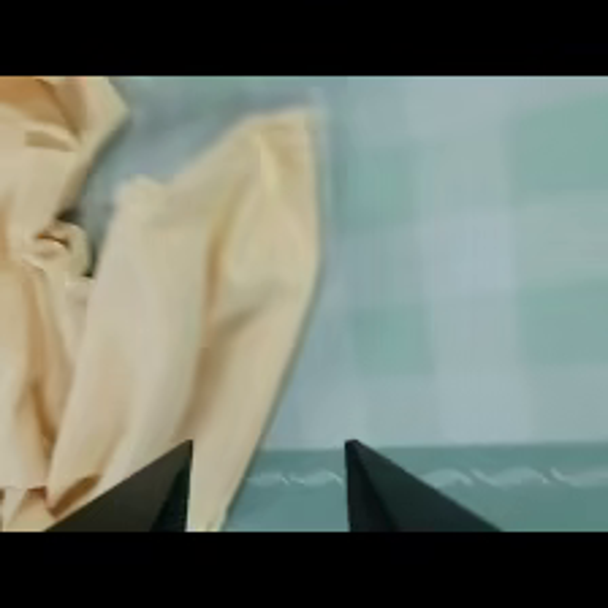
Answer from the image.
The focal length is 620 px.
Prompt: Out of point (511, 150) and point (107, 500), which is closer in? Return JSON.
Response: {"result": "point (107, 500)"}

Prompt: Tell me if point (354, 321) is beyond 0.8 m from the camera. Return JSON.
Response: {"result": false}

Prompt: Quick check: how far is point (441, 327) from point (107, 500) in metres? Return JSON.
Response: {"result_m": 0.203}

